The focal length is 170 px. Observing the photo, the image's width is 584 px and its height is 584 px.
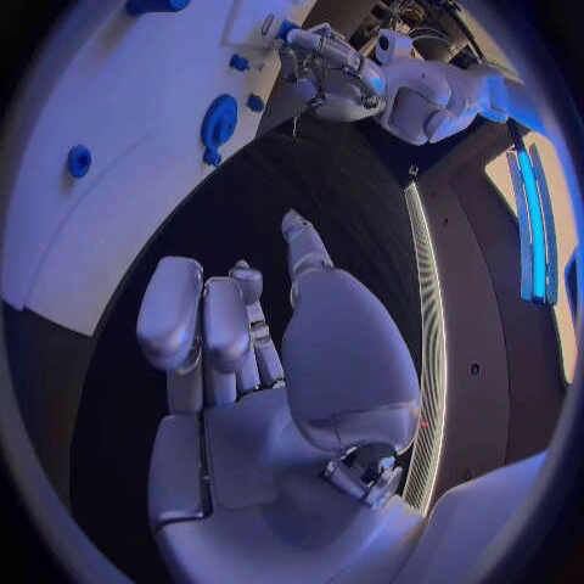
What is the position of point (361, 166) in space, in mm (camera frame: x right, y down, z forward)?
(751, -1021, 1371)

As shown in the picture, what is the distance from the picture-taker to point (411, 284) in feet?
4.280

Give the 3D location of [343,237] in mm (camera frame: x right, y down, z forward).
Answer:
(335, -259, 929)

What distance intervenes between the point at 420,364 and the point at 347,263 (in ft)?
3.525

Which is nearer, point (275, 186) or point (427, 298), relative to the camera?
point (275, 186)

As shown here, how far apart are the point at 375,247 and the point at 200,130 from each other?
1.223 meters

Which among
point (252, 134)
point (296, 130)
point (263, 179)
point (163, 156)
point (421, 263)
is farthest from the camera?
point (421, 263)

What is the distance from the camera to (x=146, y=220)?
0.136 m

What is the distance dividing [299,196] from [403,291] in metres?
1.067

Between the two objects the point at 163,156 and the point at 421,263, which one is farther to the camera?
the point at 421,263

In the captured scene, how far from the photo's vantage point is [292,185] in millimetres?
808

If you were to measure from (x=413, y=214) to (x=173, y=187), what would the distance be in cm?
263.4

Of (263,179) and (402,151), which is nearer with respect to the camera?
(263,179)

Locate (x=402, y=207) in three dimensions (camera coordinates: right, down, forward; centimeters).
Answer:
(149.9, -88.5, 172.7)

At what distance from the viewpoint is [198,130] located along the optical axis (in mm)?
136

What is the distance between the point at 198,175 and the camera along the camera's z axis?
196 mm

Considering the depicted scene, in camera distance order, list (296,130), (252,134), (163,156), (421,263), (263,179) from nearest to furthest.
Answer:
(163,156)
(252,134)
(263,179)
(296,130)
(421,263)

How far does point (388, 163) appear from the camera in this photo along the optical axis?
6.434ft

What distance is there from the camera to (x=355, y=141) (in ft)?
4.963

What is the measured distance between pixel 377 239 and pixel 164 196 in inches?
52.29

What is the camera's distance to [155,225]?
15.7 centimetres

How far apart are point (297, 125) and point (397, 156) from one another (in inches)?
76.12

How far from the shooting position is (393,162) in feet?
6.313
